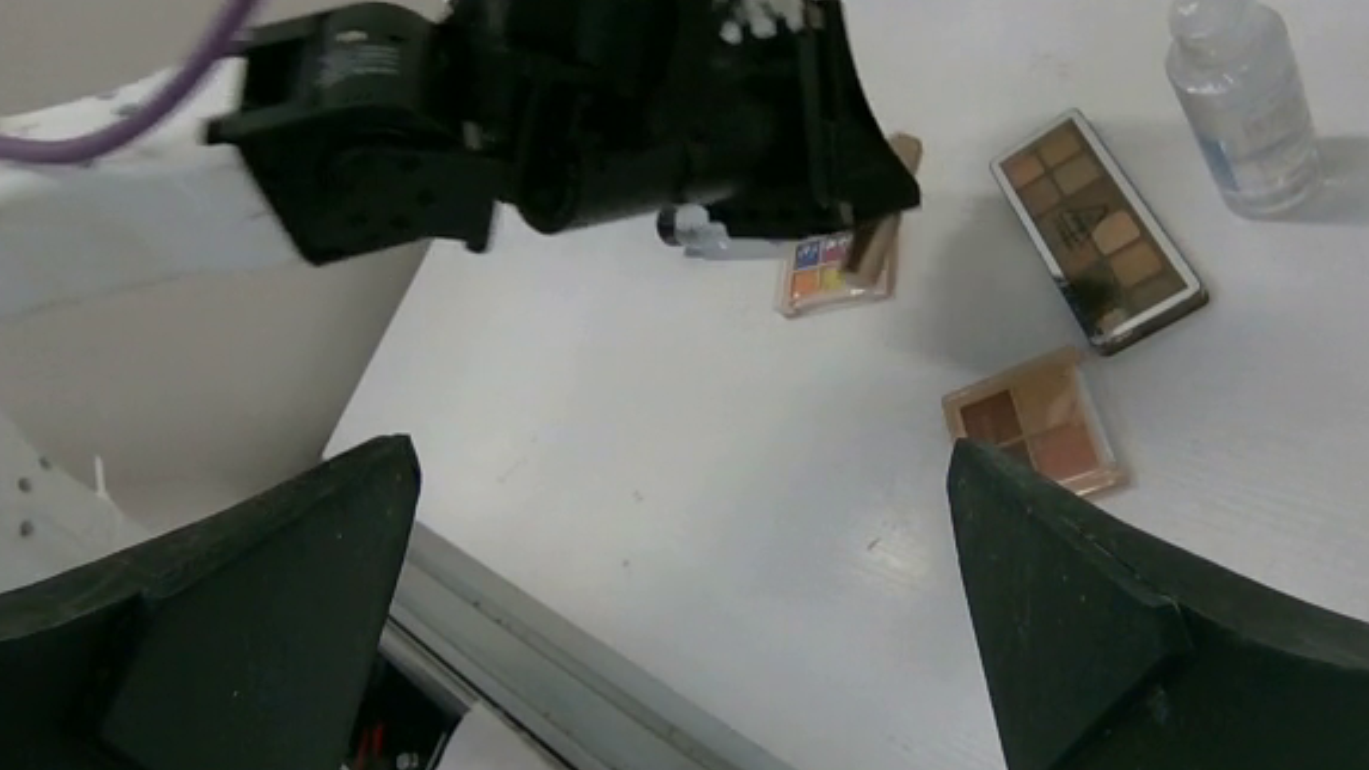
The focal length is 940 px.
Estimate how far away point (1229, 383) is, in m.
0.380
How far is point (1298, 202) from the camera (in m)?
0.391
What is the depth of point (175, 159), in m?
0.284
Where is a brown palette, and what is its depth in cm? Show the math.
Position in the image: (1126, 280)
Edges: (1048, 262), (1142, 205)
Span in the image = sqrt((1142 - 1048)^2 + (262 - 205)^2) = 110 px
True span: about 4.9 cm
Depth = focal length * true span / span in the image = 940 * 4.9 / 110 = 41.9 cm
